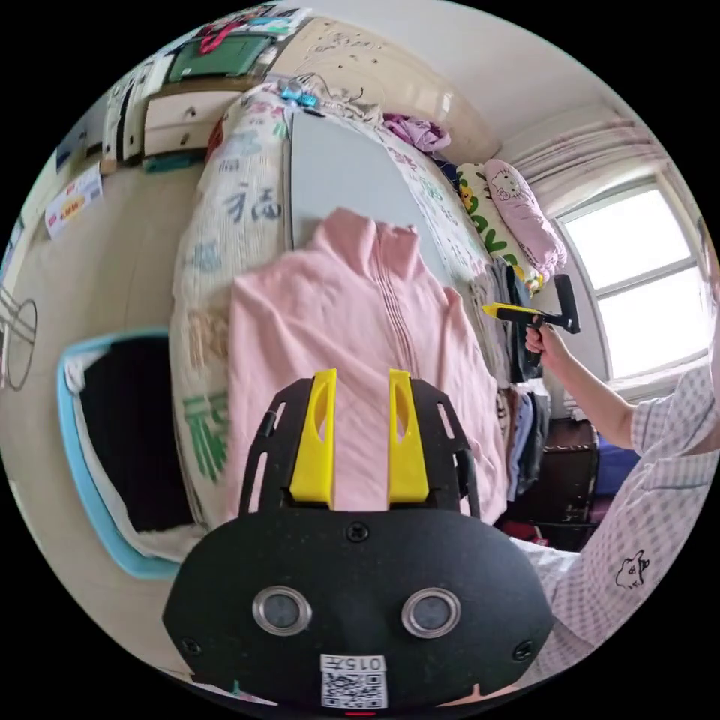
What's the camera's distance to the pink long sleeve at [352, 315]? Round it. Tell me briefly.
Close to 0.30 m.
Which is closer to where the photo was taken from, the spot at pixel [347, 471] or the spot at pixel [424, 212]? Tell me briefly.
The spot at pixel [347, 471] is nearer the lens.
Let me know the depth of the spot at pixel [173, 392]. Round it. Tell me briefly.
The camera is 0.19 m from the spot at pixel [173, 392].
